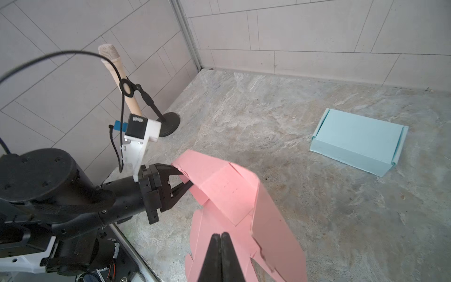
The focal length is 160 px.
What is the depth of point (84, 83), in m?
0.524
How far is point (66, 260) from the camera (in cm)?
29.9
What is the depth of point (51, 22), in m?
0.432
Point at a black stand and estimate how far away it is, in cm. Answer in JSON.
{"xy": [169, 119], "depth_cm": 64.4}
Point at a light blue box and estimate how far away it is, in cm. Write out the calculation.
Position in the image: (362, 141)
Endpoints: (350, 165), (365, 116)
Size in the image = sqrt((365 - 350)**2 + (165 - 116)**2) = 51 px
Real size ~ 11.6 cm
Depth = focal length * real size / size in the image = 160 * 11.6 / 51 = 36.4 cm
